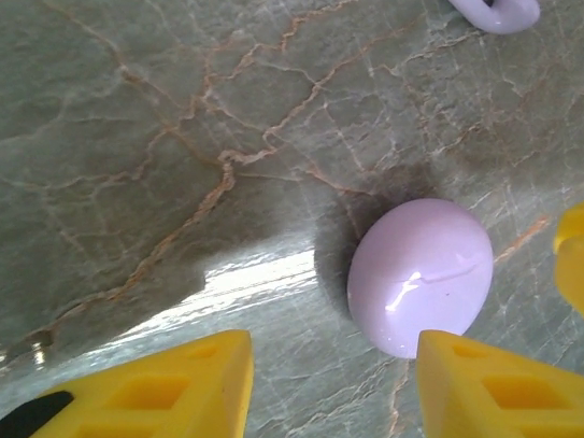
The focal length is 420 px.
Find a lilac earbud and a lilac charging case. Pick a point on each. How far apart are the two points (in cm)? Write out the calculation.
Lilac earbud: at (513, 13), depth ≈ 12.2 cm
Lilac charging case: at (423, 262), depth ≈ 11.5 cm
Gap in the image plane ≈ 7.6 cm
Depth gap = 12.2 - 11.5 = 0.7 cm
Total distance = √(gap in the image plane² + depth gap²) = √(7.6² + 0.7²) = 7.6 cm
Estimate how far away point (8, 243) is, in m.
0.085
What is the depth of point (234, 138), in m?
0.102
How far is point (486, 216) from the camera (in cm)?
15.5
